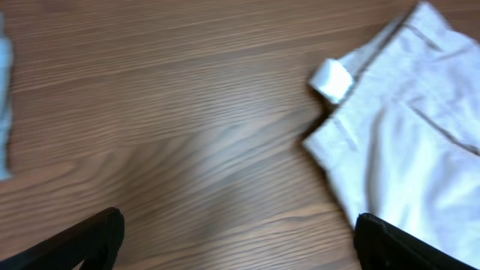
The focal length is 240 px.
For the fingertips to be even with the cloth at <394, 146>, the arm must advance 0.186 m.
With respect to the gripper tips, the lateral displacement of the cloth at <394, 146> is 0.185 m to the right.
